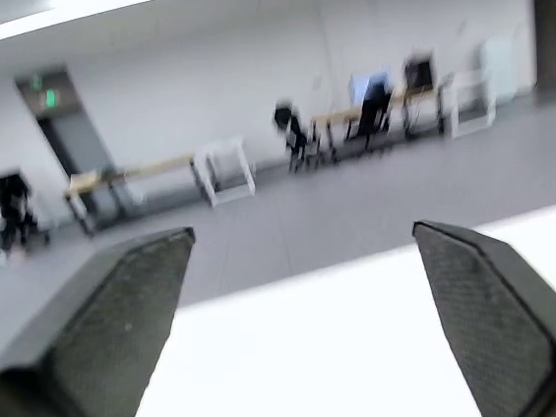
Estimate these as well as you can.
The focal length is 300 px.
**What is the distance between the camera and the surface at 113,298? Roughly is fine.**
61mm

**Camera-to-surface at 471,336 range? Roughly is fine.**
68mm

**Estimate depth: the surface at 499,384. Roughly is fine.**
59mm

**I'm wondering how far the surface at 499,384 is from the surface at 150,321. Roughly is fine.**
78mm

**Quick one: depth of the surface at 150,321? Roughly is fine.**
72mm

